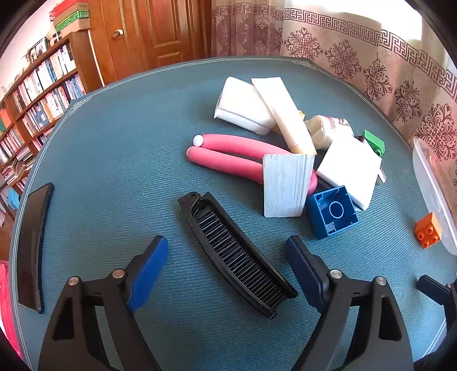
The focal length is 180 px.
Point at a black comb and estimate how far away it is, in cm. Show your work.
Position in the image: (235, 256)
Edges: (216, 267), (248, 238)
Apparent span = √((248 - 216)² + (267 - 238)²) = 43 px
Physical span ≈ 2.7 cm
Depth = focal length · physical span / apparent span = 180 · 2.7 / 43 = 11.3 cm
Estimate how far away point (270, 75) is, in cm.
29.2
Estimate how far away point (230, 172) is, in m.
0.15
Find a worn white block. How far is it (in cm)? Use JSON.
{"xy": [286, 173], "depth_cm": 9.8}
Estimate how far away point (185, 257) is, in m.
0.11
